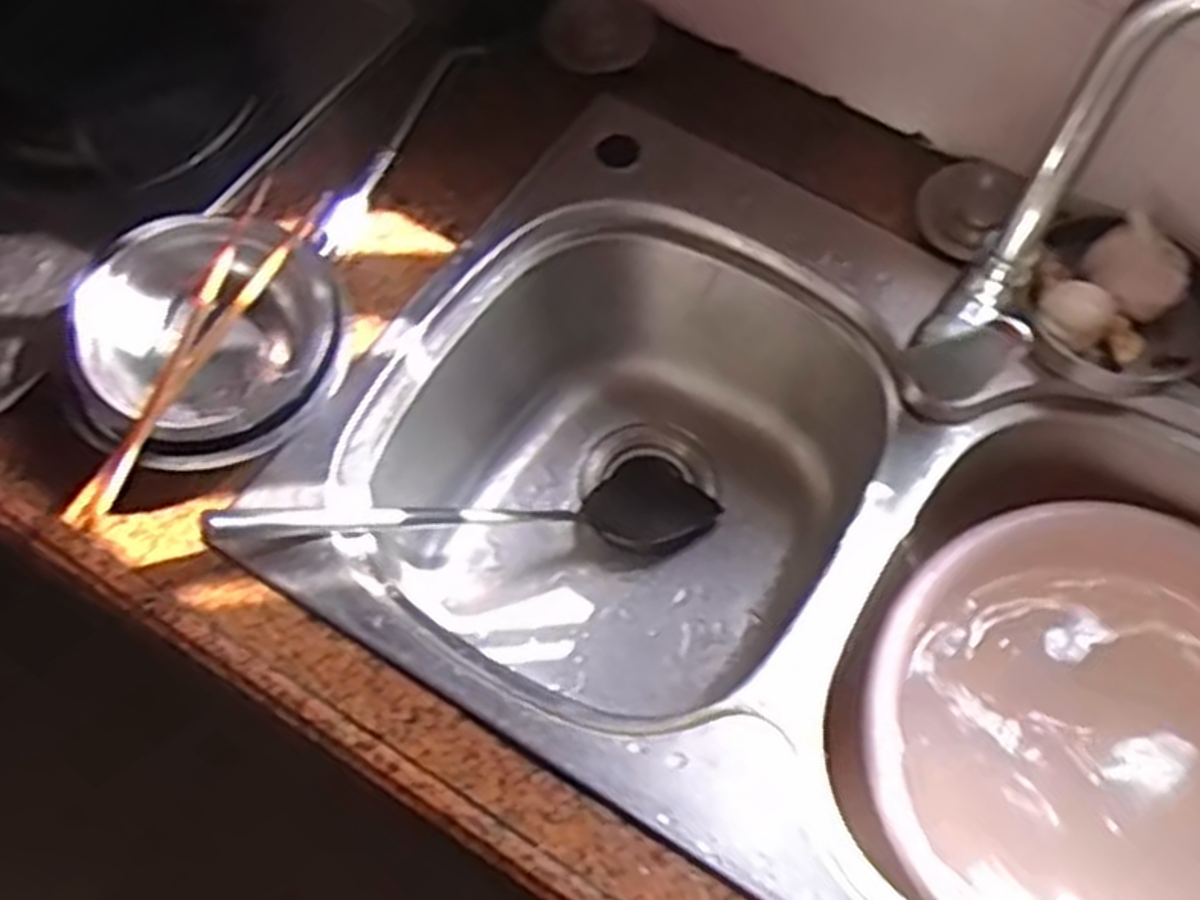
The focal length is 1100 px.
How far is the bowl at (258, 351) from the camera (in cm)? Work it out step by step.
Endpoints: (66, 338), (346, 338)
Real size: about 16.4 cm
Apparent size = 346 - 66 = 280 px
Distance from the camera = focal length * real size / apparent size = 1100 * 16.4 / 280 = 64.4 cm
